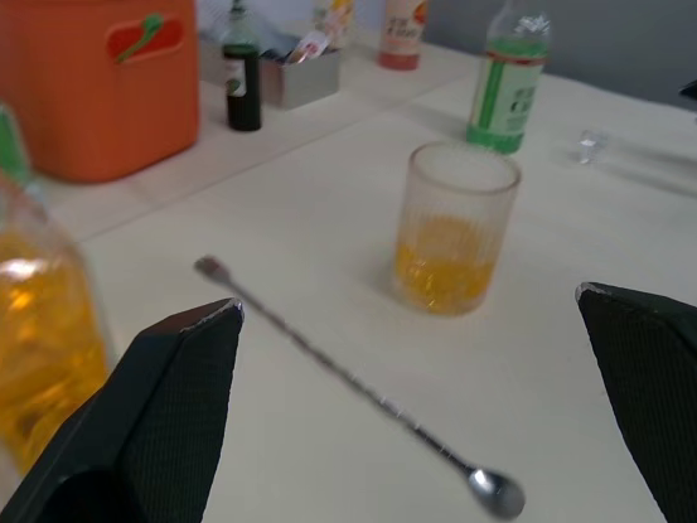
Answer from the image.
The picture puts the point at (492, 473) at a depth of 24cm.
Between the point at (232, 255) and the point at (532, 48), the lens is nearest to the point at (232, 255).
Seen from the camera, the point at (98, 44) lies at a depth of 36cm.
